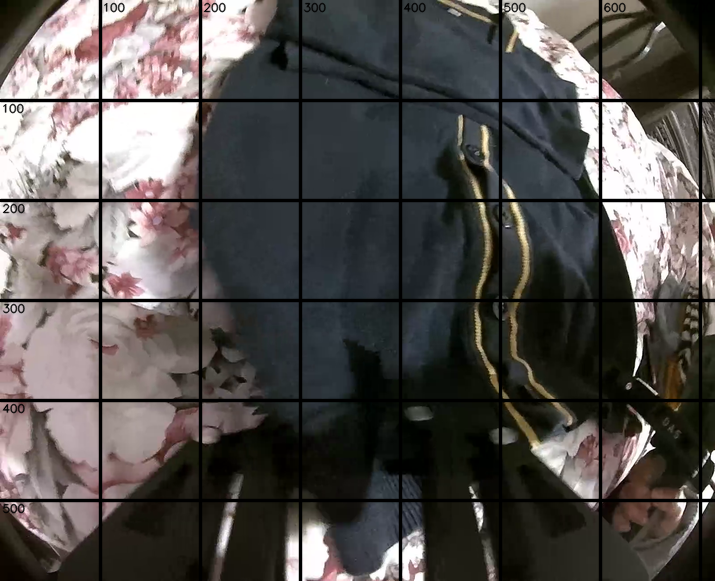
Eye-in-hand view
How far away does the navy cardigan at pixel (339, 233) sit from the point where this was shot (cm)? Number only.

12.2

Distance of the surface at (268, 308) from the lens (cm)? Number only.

10.1

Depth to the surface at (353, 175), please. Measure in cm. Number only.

12.9

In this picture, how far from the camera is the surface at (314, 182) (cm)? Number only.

11.9

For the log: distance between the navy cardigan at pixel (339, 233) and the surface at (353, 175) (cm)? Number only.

3.3

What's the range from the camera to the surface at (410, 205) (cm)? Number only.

13.9

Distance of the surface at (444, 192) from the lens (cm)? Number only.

14.6

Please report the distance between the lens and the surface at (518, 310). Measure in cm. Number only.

14.8

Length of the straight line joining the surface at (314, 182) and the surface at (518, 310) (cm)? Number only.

13.8

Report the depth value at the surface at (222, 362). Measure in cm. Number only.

11.0

